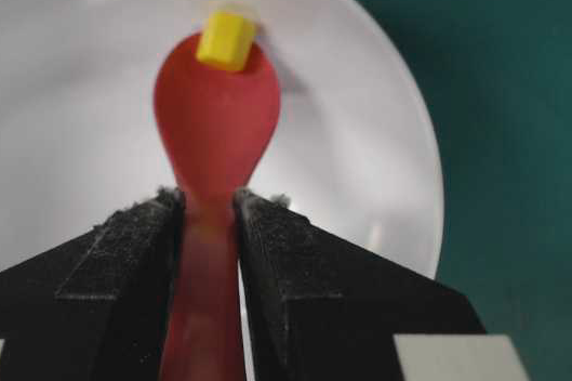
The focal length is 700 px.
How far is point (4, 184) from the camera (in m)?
0.231
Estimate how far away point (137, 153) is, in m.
0.251
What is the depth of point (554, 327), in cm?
25.2
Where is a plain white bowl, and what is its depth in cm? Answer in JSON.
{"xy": [32, 139], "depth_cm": 23.6}
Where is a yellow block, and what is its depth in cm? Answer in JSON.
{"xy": [227, 36], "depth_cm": 20.4}
